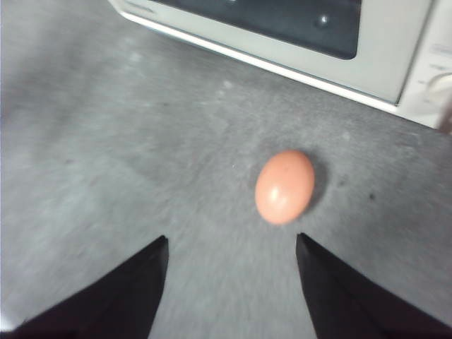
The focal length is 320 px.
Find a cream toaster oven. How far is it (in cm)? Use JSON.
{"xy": [385, 59], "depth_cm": 19.4}
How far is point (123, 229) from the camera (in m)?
0.30
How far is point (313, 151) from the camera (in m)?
0.27
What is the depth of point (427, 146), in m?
0.25
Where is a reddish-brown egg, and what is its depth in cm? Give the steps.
Position in the image: (284, 186)
Edges: (284, 150), (284, 223)
Apparent size = 223 - 150 = 73 px
True size ≈ 5.6 cm
Distance = focal length · true size / apparent size = 320 · 5.6 / 73 = 24.5 cm
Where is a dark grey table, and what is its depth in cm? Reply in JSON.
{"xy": [106, 141], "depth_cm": 33.6}
